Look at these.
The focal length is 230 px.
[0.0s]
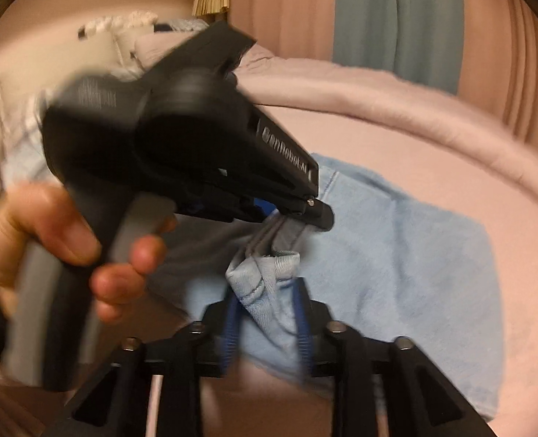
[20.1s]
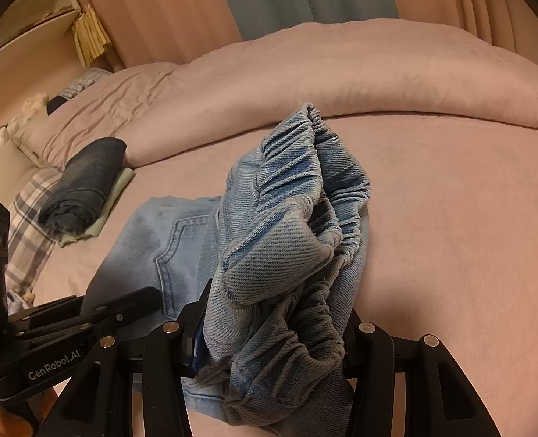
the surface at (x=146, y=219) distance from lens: 7.6 in
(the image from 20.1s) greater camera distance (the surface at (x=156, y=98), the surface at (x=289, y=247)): The surface at (x=156, y=98)
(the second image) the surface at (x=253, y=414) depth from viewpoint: 2.7 in
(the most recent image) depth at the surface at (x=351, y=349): 2.8 in
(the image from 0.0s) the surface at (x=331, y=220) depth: 6.1 in
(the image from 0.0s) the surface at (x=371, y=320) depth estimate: 4.6 in
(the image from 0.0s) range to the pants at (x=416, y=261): 5.4 in
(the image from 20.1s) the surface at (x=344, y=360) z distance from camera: 2.7 in
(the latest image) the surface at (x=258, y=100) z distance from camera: 11.8 in
